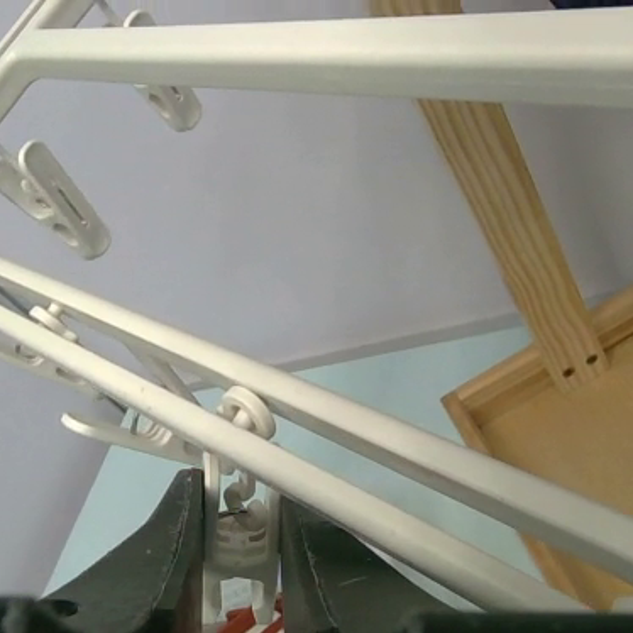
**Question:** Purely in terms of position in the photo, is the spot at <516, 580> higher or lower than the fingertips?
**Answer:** Lower.

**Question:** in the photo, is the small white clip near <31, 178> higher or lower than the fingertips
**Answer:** Higher.

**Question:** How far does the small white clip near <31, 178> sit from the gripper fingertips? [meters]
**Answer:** 0.115 m.

